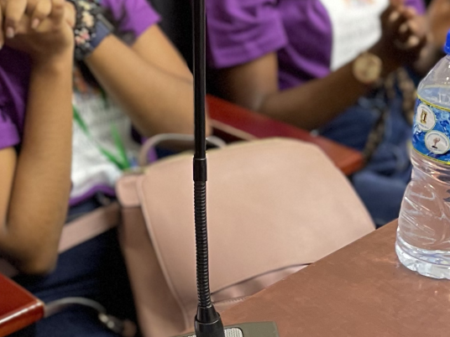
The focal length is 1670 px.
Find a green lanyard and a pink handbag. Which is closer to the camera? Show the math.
Green lanyard: at (75, 113), depth ≈ 199.1 cm
Pink handbag: at (242, 225), depth ≈ 170.0 cm
Depths: 170.0 < 199.1
Closer to the camera: pink handbag
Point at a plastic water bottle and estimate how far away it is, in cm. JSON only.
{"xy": [448, 162], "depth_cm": 148.8}
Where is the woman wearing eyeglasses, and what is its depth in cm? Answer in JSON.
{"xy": [27, 58], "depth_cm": 189.2}
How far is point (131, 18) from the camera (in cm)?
208.9
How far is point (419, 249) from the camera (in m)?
1.476
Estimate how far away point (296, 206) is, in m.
1.722
